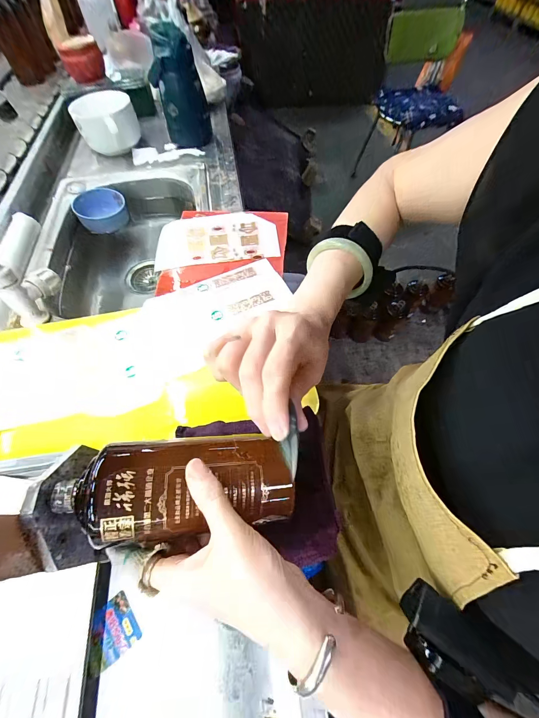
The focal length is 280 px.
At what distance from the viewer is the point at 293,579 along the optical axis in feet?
0.641

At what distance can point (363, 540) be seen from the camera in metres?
0.383

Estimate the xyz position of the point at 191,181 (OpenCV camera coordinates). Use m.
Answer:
(-0.184, -0.419, 0.665)

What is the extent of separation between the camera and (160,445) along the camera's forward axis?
0.253 metres

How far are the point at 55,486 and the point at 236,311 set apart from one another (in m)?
0.306

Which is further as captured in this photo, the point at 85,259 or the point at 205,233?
the point at 85,259

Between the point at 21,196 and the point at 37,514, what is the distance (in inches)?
27.92

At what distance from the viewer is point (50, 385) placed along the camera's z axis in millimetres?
402

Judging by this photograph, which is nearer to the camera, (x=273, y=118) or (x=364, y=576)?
(x=364, y=576)

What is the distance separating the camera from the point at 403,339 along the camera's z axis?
115.1cm

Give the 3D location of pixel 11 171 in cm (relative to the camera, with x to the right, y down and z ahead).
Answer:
(-59.1, -43.0, 64.2)

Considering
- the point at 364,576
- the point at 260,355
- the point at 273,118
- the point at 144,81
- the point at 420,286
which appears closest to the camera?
the point at 260,355

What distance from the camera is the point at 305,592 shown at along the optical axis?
0.639 ft

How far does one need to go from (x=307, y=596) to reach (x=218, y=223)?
1.931ft

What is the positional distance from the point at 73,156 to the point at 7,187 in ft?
0.570

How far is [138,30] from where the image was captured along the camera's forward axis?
0.941 m

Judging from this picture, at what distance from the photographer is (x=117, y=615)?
27.7 centimetres

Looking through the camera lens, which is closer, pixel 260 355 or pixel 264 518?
pixel 260 355

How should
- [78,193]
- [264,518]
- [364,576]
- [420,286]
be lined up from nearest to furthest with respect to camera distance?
[264,518] < [364,576] < [78,193] < [420,286]

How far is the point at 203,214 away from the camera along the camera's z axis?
57.8 centimetres

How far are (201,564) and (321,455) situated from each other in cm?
27.5

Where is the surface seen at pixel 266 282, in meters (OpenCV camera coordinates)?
(-0.005, -0.129, 0.473)

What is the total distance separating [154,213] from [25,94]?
712mm
